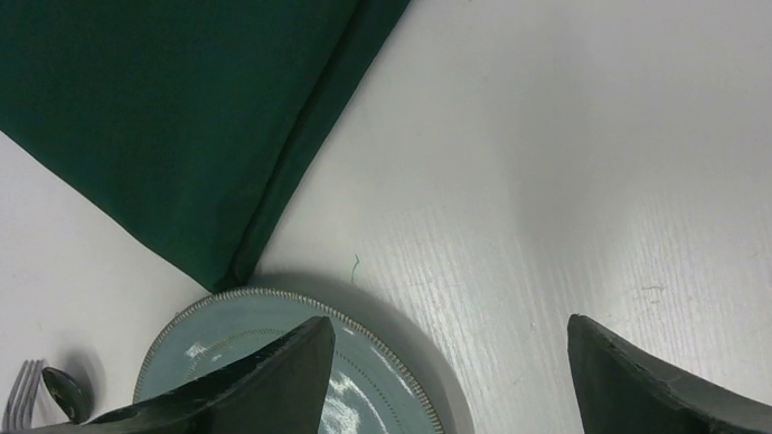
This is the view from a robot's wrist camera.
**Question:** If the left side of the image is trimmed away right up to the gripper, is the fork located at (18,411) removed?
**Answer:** Yes.

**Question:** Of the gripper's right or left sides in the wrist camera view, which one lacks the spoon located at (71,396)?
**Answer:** Right.

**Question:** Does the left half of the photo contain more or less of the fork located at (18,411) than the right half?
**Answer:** More.

